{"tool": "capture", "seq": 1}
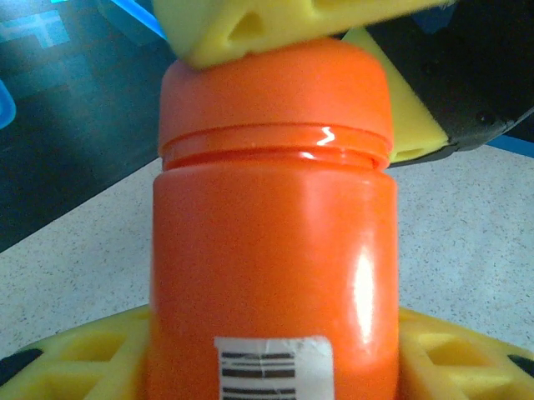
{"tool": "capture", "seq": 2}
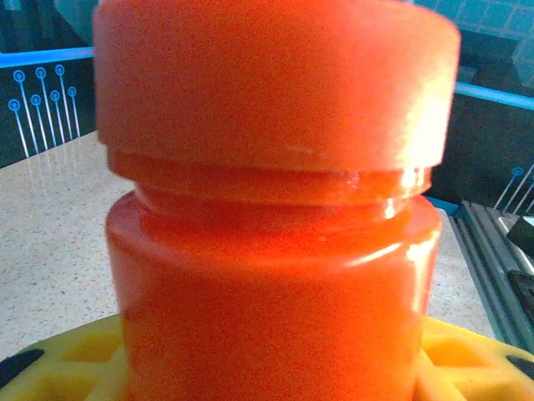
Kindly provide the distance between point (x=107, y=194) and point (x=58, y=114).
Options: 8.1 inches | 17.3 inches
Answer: 8.1 inches
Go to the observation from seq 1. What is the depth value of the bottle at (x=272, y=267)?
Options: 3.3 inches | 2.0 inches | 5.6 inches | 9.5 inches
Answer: 2.0 inches
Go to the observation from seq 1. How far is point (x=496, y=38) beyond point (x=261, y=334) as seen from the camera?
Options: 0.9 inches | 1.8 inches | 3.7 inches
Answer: 1.8 inches
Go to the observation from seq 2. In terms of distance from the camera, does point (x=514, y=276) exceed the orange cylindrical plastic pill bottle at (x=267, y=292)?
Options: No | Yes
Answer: Yes
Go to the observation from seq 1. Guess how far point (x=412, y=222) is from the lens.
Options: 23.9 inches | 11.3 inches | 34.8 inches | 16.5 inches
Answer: 16.5 inches
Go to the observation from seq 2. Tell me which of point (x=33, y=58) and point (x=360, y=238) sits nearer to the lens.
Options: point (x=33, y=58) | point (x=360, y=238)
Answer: point (x=360, y=238)
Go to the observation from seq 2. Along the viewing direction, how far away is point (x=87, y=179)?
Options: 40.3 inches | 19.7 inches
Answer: 19.7 inches
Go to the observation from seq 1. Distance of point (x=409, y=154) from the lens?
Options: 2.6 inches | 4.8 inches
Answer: 4.8 inches
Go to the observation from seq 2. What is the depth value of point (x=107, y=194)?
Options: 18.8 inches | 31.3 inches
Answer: 18.8 inches
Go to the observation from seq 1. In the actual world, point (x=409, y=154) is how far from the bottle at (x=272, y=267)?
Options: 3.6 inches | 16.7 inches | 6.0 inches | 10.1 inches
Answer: 3.6 inches
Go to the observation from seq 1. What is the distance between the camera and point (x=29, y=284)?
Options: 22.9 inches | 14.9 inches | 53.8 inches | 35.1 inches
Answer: 14.9 inches
